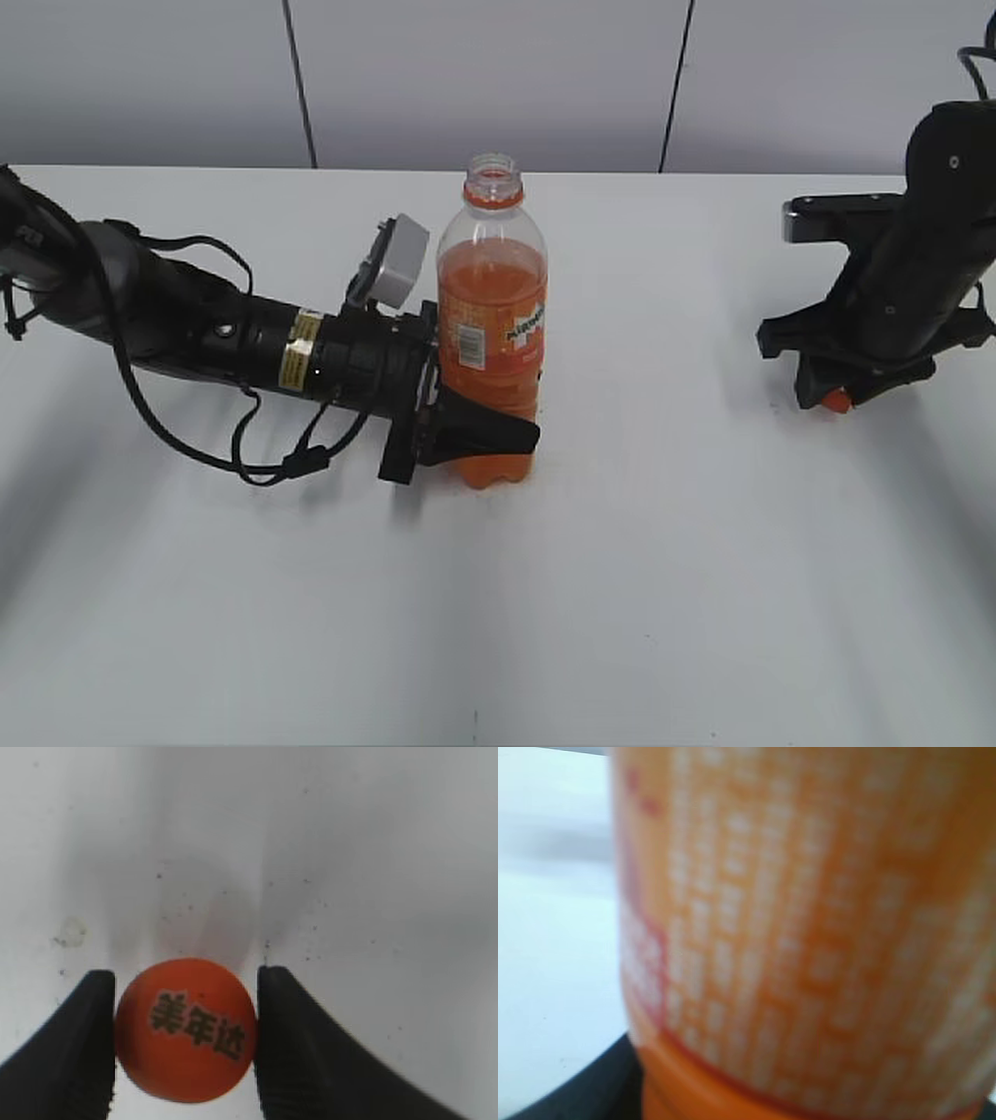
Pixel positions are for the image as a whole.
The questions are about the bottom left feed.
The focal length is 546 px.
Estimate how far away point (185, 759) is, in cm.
12.2
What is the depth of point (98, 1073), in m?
0.10
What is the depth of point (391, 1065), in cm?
14.1
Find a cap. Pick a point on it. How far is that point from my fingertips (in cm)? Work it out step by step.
Where the fingertips would meet: at (189, 1014), depth ≈ 12.1 cm
Cap: at (188, 1030), depth ≈ 10.4 cm
Ahead = object depth - fingertip depth = 10.4 - 12.1 = -1.7 cm
Right of the fingertips ≈ 0.0 cm
Down from the fingertips ≈ -0.1 cm
Straight-line distance = √(ahead² + right² + down²) = √((-1.7)² + 0.0² + (-0.1)²) = 1.7 cm
